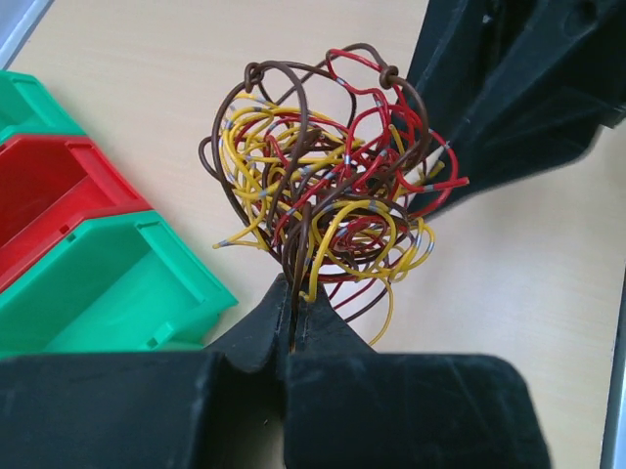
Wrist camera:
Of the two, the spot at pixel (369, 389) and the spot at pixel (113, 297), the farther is the spot at pixel (113, 297).
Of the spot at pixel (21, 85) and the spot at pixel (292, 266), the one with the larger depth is the spot at pixel (21, 85).
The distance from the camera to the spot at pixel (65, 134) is 0.37 meters.
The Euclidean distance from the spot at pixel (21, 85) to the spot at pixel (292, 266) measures 0.44 meters.
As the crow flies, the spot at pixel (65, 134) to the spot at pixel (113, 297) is 0.17 meters.
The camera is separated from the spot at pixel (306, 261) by 0.11 meters.
